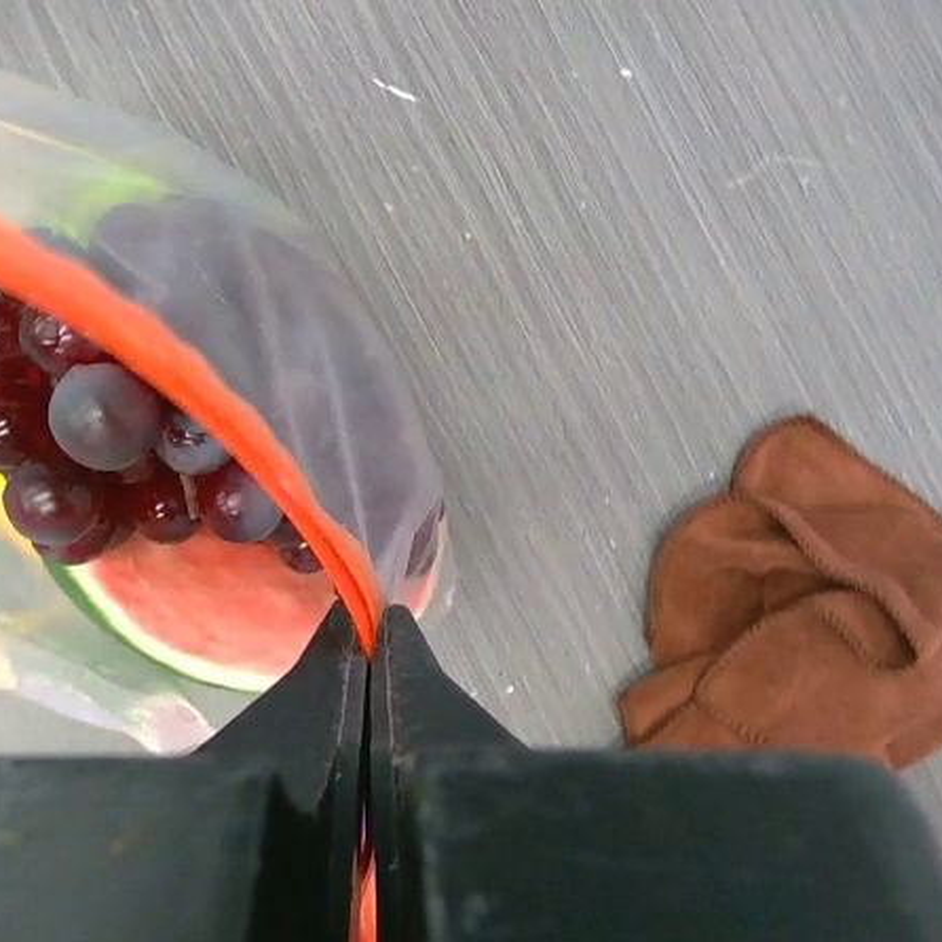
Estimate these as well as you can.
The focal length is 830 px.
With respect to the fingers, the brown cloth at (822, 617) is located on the right.
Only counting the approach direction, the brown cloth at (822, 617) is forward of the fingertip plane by 12.4 centimetres.
